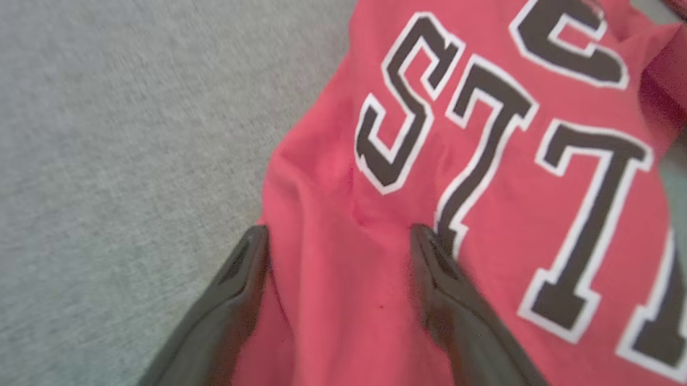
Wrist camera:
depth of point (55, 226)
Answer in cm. About 10.5 centimetres
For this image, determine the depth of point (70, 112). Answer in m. About 0.125 metres
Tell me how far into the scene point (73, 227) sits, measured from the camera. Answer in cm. About 10.6 centimetres
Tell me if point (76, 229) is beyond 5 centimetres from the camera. Yes
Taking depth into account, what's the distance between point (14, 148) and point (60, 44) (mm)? About 54 millimetres
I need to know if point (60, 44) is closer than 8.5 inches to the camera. Yes
